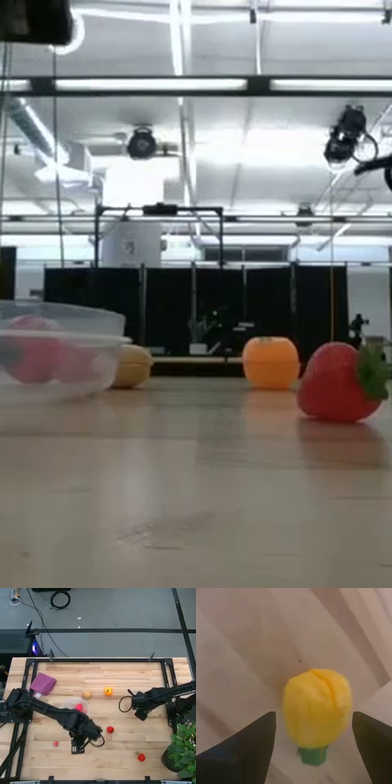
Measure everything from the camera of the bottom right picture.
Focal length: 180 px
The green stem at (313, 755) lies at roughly 14.2 centimetres from the camera.
